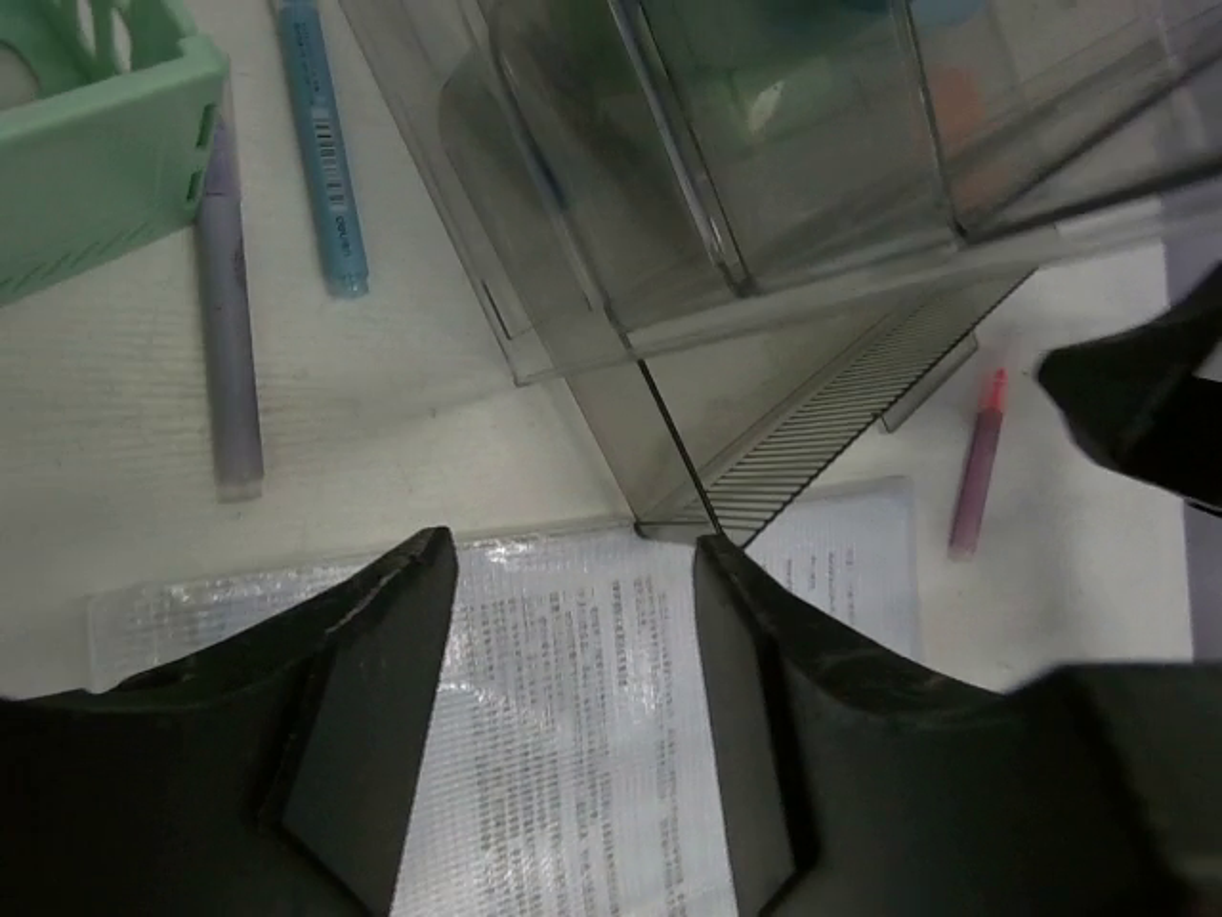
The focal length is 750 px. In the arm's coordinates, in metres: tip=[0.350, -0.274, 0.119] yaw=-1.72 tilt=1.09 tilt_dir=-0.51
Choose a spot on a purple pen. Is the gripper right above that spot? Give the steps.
Purple pen: at (222, 249)
Going straight down, the gripper lands at: (404, 544)
Gap right in the picture ≈ -0.056 m
Gap up in the picture ≈ 0.079 m
Picture right, in the arm's axes = (cos(yaw), sin(yaw)) = (cos(-1.72), sin(-1.72)) = (-0.149, -0.989)
Picture up, in the arm's axes = (-sin(yaw), cos(yaw)) = (0.989, -0.149)
Move = gap right × picture right + gap up × picture up = -0.056 × (-0.149, -0.989) + 0.079 × (0.989, -0.149) = (0.086, 0.044) m
Target = tip + move = (0.350, -0.274) + (0.086, 0.044) = (0.436, -0.230) m
Distance to move = √(0.086² + 0.044²) = 0.097 m
Lined up (within 0.02 m)? 0.097 ≥ 0.02, so no
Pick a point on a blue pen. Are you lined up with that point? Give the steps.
Blue pen: at (316, 113)
Going straight down, the gripper lands at: (404, 544)
Gap right in the picture ≈ -0.034 m
Gap up in the picture ≈ 0.123 m
Picture right, in the arm's axes = (cos(yaw), sin(yaw)) = (cos(-1.72), sin(-1.72)) = (-0.149, -0.989)
Picture up, in the arm's axes = (-sin(yaw), cos(yaw)) = (0.989, -0.149)
Move = gap right × picture right + gap up × picture up = -0.034 × (-0.149, -0.989) + 0.123 × (0.989, -0.149) = (0.127, 0.015) m
Target = tip + move = (0.350, -0.274) + (0.127, 0.015) = (0.477, -0.259) m
Distance to move = √(0.127² + 0.015²) = 0.128 m
Lined up (within 0.02 m)? 0.128 ≥ 0.02, so no
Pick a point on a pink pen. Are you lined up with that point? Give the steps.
Pink pen: at (978, 472)
Going straight down, the gripper lands at: (404, 544)
Gap right in the picture ≈ 0.295 m
Gap up in the picture ≈ 0.035 m
Picture right, in the arm's axes = (cos(yaw), sin(yaw)) = (cos(-1.72), sin(-1.72)) = (-0.149, -0.989)
Picture up, in the arm's axes = (-sin(yaw), cos(yaw)) = (0.989, -0.149)
Move = gap right × picture right + gap up × picture up = 0.295 × (-0.149, -0.989) + 0.035 × (0.989, -0.149) = (-0.009, -0.297) m
Target = tip + move = (0.350, -0.274) + (-0.009, -0.297) = (0.341, -0.571) m
Distance to move = √((-0.009)² + (-0.297)²) = 0.297 m
Lined up (within 0.02 m)? 0.297 ≥ 0.02, so no
